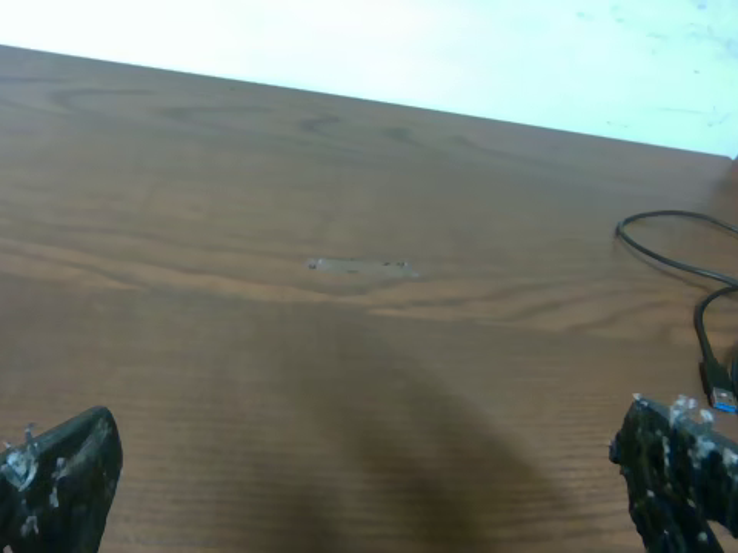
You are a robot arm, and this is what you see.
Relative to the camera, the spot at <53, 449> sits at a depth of 7.5 centimetres.
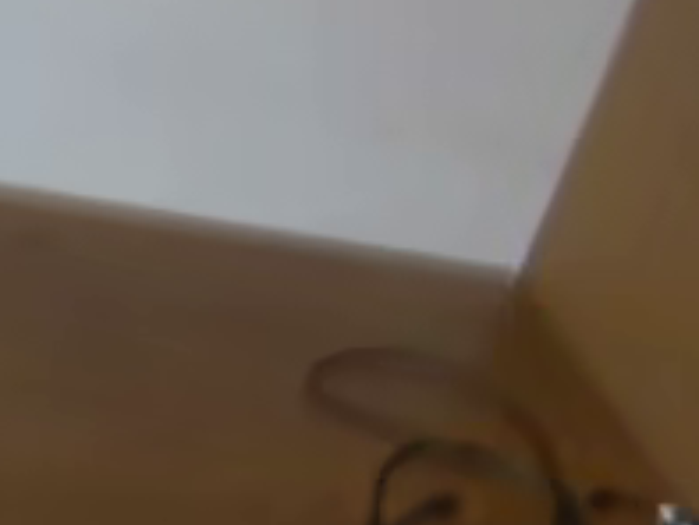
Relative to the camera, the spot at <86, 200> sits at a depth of 95.5 centimetres.
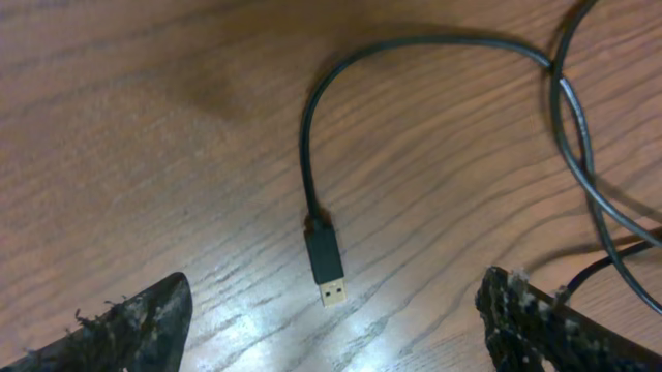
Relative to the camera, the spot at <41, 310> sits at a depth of 16.6 centimetres.
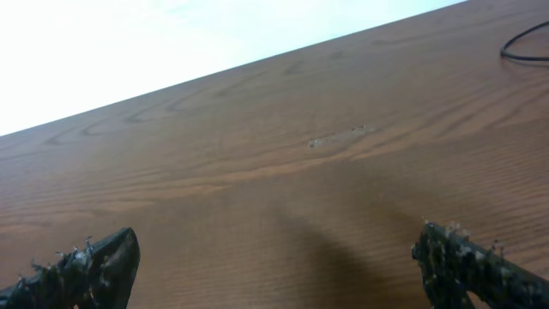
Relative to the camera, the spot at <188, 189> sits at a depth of 35.8 centimetres.
